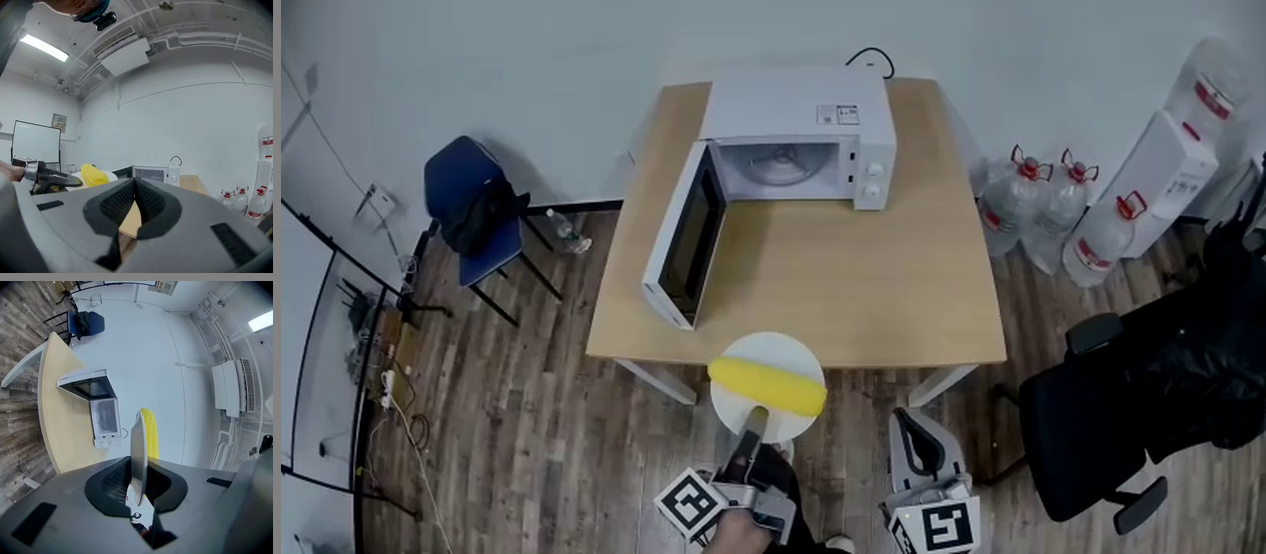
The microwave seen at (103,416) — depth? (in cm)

By my estimate, the microwave seen at (103,416) is 61.9 cm from the camera.

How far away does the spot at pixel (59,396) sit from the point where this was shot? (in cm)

The camera is separated from the spot at pixel (59,396) by 24.7 cm.

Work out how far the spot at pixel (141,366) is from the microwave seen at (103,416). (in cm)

The vector from the spot at pixel (141,366) to the microwave seen at (103,416) has a length of 98.9 cm.

